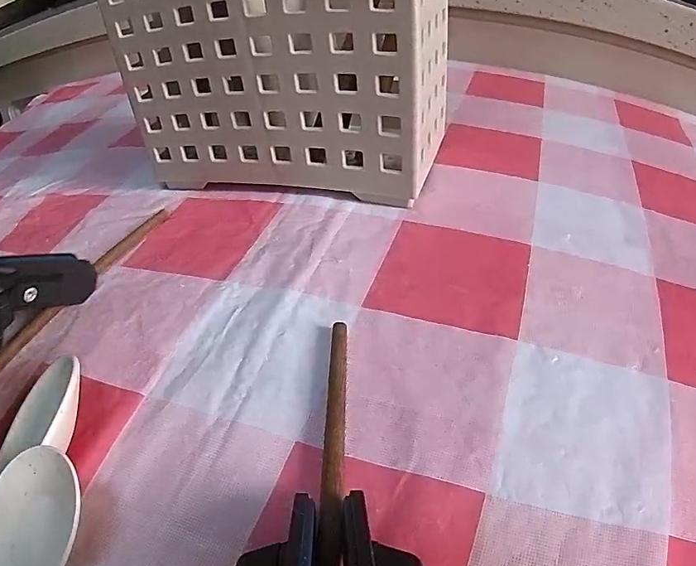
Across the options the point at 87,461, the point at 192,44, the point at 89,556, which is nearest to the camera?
the point at 89,556

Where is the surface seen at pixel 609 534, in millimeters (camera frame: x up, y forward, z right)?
(-64, 114, 73)

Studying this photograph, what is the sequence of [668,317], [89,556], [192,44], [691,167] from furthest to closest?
1. [691,167]
2. [192,44]
3. [668,317]
4. [89,556]

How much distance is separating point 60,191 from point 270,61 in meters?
0.179

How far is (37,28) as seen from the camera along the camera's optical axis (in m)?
0.472

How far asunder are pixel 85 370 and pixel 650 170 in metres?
0.310

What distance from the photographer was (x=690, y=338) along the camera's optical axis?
164 millimetres

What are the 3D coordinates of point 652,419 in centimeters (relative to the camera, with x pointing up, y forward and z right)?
(-3.9, 13.9, 9.9)

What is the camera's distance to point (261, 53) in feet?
0.651

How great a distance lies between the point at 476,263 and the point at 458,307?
26mm

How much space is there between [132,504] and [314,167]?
161mm

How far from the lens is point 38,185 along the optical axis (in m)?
0.307

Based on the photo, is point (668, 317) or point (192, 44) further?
point (192, 44)

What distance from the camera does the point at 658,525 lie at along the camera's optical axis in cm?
11.3

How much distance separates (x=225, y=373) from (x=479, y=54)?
35.6 cm

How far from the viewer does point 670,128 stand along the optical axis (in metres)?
0.317

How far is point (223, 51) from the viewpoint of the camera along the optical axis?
20.2cm

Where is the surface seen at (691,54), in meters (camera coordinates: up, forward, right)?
(0.193, 0.303, 0.261)

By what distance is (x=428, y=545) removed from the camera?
0.117 metres

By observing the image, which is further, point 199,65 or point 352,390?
point 199,65

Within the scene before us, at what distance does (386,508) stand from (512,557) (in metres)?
0.036

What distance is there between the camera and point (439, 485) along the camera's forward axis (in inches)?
5.12

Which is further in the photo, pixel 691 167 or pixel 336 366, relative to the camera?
pixel 691 167
